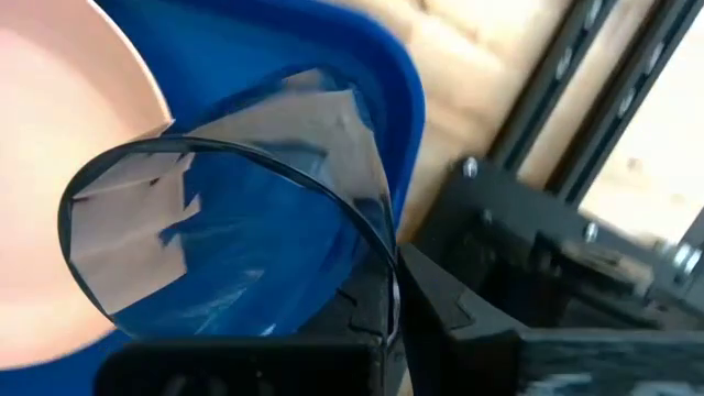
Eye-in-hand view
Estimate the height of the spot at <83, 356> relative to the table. 1.9 cm.
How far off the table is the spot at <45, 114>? 2.2 cm.
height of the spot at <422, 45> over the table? 0.0 cm.
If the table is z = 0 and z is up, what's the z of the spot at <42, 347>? 3.8 cm.
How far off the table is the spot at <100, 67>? 2.7 cm.
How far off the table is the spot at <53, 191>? 2.2 cm.
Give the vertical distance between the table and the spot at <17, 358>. 3.9 cm.
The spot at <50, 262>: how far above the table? 2.4 cm.
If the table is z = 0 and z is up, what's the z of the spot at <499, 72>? 0.0 cm.
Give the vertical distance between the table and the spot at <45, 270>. 2.4 cm.
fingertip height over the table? 15.1 cm.
